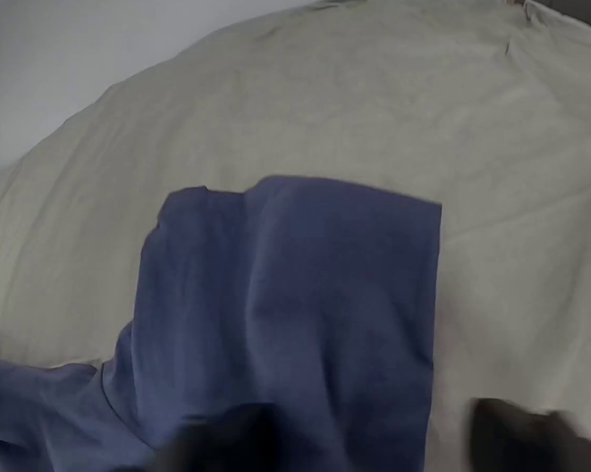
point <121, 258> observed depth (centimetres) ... 19.8
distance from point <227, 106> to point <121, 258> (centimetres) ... 17.7
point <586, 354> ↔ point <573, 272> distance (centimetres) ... 4.5
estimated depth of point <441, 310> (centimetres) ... 11.8
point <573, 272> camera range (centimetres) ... 10.4
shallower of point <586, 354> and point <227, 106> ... point <586, 354>
